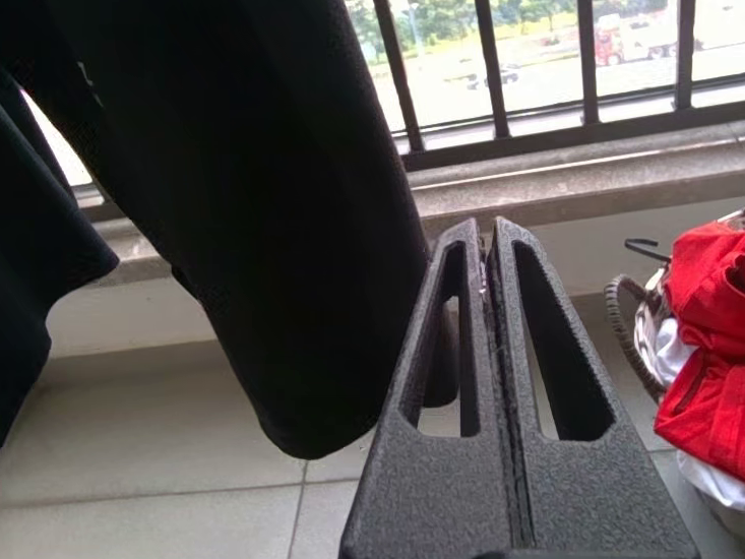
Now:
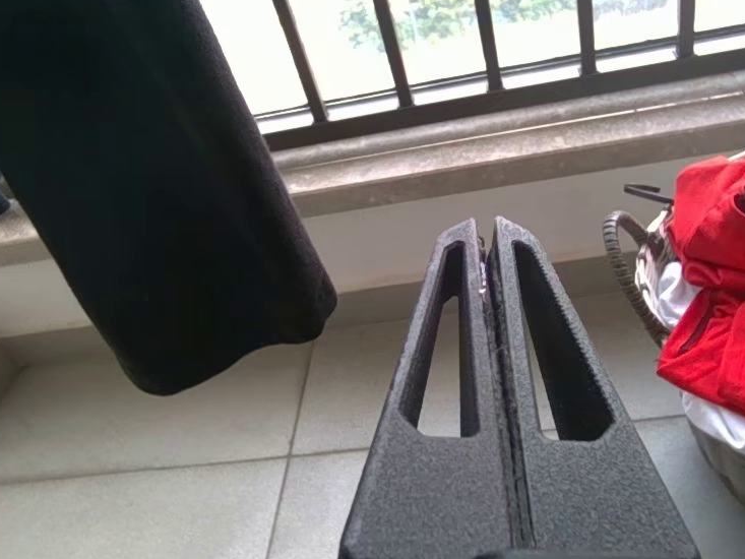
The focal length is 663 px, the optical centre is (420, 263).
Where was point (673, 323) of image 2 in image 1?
[669, 380]
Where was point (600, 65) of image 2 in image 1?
[602, 114]
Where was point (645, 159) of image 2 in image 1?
[645, 205]
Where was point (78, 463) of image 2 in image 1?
[100, 487]
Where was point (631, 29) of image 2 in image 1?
[632, 81]
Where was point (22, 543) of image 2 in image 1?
out of view
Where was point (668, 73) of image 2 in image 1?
[666, 123]
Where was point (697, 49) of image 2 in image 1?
[694, 100]
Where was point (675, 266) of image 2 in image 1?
[671, 323]
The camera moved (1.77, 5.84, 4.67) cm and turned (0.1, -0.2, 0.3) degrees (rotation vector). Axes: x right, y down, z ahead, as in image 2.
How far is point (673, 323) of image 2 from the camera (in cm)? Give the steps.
Match in image 1: (669, 380)
Lens distortion: small
Corrected for the turn = (669, 380) rotated by (-0.1, 0.2, -0.3) degrees = (672, 380)
Shift in y = 380 - 323 = 57 px
Pixels from centre = 380 - 263 = 117 px
Depth = (focal length × move down - pixels from centre × move ahead) / shift = (663 × 5.84 - 117 × 4.67) / 57 = (3871.92 - 546.39) / 57 = 3325.53 / 57 = 58.3 cm
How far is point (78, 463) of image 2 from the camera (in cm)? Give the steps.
Match in image 1: (100, 487)
Lens distortion: small
Corrected for the turn = (100, 487) rotated by (-0.1, 0.2, -0.3) degrees = (104, 490)
Shift in y = 490 - 463 = 27 px
Pixels from centre = 490 - 263 = 227 px
Depth = (focal length × move down - pixels from centre × move ahead) / shift = (663 × 5.84 - 227 × 4.67) / 27 = (3871.92 - 1060.09) / 27 = 2811.83 / 27 = 104.1 cm
